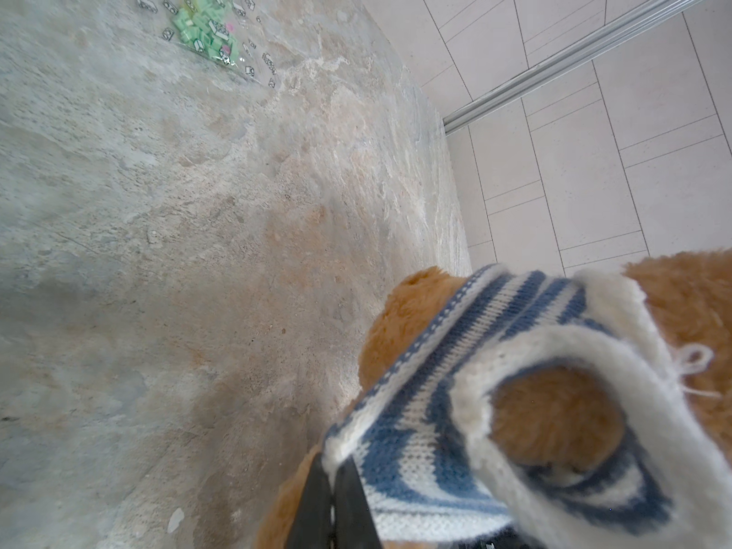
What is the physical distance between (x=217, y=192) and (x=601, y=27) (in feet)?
2.836

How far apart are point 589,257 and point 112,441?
827 millimetres

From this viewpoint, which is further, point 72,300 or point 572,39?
point 572,39

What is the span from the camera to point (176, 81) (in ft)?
0.632

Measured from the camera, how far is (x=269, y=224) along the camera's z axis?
9.14 inches

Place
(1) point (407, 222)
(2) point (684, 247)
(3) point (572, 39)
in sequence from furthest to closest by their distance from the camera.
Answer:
(3) point (572, 39) → (2) point (684, 247) → (1) point (407, 222)

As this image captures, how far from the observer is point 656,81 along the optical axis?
2.235 feet

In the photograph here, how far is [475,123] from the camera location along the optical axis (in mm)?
856

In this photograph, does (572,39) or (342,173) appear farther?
(572,39)

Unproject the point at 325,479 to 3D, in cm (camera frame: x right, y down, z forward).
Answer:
(-1.1, 5.0, 7.7)

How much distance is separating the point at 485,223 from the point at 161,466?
812 millimetres

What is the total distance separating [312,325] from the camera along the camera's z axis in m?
0.249

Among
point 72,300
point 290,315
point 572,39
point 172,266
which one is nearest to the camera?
point 72,300

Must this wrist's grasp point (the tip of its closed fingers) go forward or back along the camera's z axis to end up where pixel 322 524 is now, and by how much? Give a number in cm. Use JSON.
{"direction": "back", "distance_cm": 2.8}

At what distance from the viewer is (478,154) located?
2.766ft

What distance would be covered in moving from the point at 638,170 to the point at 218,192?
2.637ft

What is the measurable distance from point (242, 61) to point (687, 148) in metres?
0.797

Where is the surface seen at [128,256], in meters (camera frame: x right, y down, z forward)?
(-0.122, -0.009, 0.144)

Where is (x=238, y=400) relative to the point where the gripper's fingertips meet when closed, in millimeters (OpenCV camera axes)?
(-67, 17, 87)

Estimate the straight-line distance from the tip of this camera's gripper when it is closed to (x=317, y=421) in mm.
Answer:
149

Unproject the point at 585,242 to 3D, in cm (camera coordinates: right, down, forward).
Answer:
(45.8, -6.1, 71.1)

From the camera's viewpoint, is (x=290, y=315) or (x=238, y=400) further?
(x=290, y=315)

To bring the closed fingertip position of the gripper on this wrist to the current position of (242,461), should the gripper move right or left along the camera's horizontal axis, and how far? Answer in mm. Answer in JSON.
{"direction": "left", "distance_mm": 62}

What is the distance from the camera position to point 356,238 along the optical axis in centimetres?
33.9

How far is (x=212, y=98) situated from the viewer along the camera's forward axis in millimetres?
214

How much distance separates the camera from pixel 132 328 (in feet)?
0.453

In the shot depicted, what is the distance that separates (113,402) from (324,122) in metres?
0.305
